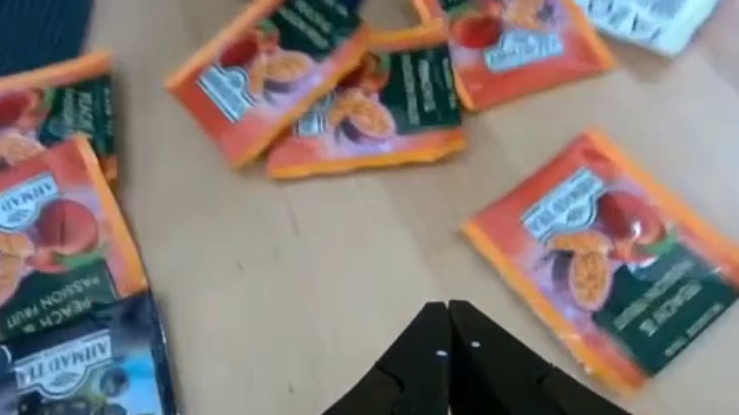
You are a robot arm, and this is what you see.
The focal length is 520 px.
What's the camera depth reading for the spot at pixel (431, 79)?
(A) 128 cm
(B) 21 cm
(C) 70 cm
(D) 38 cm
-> B
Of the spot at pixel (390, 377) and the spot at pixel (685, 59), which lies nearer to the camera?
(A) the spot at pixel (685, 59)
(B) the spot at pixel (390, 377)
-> B
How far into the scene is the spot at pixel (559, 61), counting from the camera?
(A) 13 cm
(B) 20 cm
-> B
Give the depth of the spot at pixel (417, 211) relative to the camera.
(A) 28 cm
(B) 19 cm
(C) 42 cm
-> B
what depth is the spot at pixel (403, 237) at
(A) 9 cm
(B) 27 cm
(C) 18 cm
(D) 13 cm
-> C
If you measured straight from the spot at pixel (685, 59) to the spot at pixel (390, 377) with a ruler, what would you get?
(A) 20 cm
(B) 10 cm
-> A
